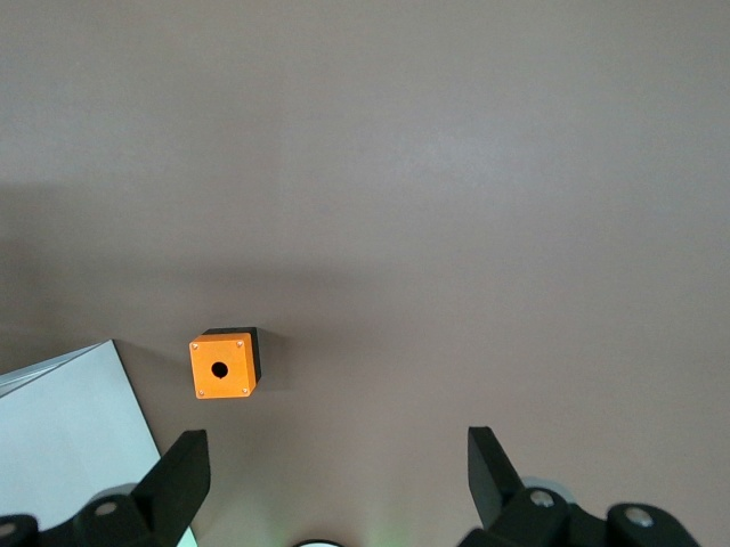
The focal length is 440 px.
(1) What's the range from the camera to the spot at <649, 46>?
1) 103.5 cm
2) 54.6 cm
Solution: 2)
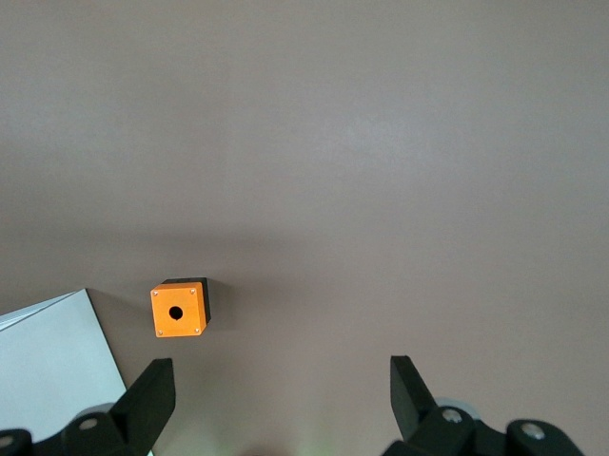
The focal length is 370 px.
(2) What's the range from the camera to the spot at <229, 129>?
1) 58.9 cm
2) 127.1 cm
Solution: 1)
